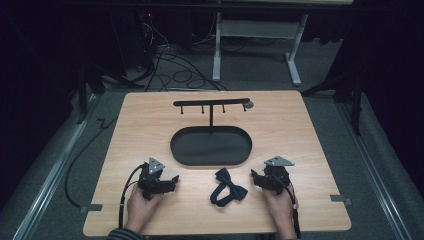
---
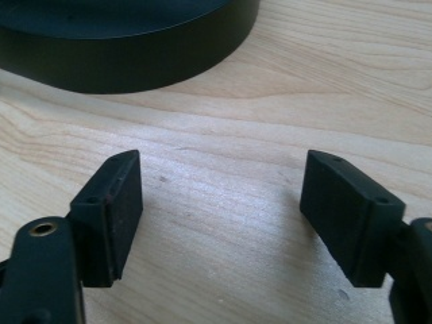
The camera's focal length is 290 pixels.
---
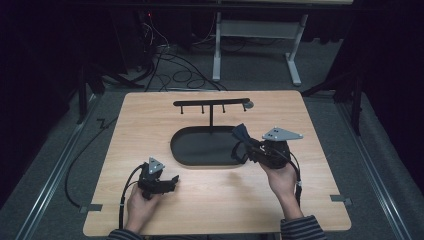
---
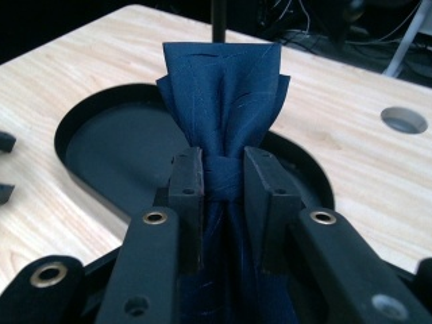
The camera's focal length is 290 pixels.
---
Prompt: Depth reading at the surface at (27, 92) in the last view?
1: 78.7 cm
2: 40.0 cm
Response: 2

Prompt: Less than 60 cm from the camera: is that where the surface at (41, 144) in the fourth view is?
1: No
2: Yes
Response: 2

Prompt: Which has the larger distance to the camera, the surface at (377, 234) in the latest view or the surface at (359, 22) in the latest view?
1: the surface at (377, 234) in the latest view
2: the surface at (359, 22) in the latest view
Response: 2

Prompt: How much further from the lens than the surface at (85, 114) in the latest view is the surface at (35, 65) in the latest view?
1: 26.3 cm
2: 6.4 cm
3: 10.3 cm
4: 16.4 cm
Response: 3

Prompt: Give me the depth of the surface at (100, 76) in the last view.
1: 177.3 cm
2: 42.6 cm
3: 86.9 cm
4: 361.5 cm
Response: 2

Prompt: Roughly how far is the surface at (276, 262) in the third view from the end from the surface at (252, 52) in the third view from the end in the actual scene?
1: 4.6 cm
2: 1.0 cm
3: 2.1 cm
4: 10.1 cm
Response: 4

